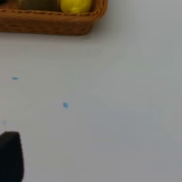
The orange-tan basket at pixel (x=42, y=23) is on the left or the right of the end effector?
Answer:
Easy: left.
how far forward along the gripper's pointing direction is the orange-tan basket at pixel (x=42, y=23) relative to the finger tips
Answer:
Roughly 15.7in.
